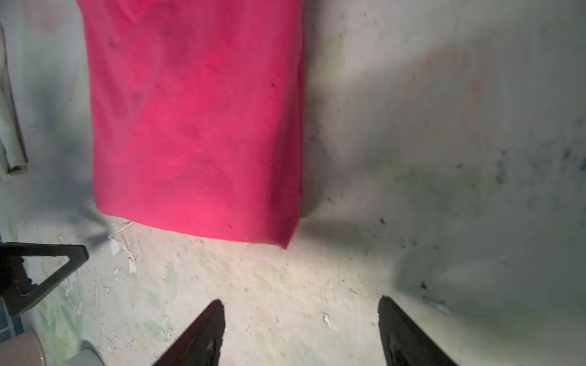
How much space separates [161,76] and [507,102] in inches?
6.66

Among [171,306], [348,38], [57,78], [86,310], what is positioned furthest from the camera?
[86,310]

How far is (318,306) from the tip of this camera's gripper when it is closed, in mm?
36

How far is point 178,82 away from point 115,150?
0.082 m

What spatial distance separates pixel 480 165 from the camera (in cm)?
8.4

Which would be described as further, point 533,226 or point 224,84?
point 224,84

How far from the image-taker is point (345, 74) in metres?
0.102

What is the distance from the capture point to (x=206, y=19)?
108 mm

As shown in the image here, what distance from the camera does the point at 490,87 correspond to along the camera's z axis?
0.080 metres

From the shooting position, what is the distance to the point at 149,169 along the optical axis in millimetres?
137

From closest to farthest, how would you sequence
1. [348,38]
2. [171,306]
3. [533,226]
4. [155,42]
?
[533,226] < [348,38] < [155,42] < [171,306]

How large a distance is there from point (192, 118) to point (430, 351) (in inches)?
5.58

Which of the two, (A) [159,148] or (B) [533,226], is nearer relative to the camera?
(B) [533,226]

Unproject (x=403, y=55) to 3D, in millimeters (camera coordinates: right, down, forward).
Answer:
(47, -56, 91)

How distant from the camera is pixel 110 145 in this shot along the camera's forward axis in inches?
6.18

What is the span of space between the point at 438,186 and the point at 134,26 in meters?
0.197

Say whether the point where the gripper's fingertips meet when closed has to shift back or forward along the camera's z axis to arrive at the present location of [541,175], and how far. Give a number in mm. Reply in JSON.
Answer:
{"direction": "back", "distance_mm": 18}

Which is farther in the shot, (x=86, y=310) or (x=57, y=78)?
(x=86, y=310)

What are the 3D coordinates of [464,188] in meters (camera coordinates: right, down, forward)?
(0.071, -0.001, 0.087)

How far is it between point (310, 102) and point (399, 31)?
4.8cm

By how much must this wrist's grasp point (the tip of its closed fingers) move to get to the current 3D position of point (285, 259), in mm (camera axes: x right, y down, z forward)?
(-6, -9, 36)

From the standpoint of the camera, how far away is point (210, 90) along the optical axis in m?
0.110

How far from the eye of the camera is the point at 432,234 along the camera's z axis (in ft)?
0.308

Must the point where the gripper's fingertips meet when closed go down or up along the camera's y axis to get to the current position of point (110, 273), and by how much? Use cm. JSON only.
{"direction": "down", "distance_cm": 3.9}

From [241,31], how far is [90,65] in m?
0.152

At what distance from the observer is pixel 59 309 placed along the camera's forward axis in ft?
1.080

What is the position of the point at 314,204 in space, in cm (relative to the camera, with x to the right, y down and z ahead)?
(1.0, 0.8, 11.7)
